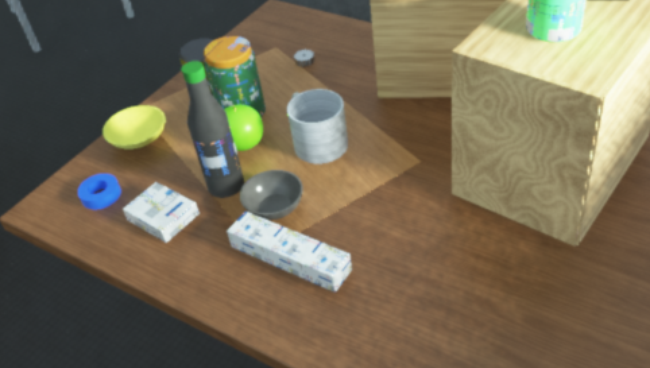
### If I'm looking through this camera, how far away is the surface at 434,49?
119.3 centimetres

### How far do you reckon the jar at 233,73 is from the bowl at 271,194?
21.8 centimetres

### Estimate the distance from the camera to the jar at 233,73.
118.5 centimetres

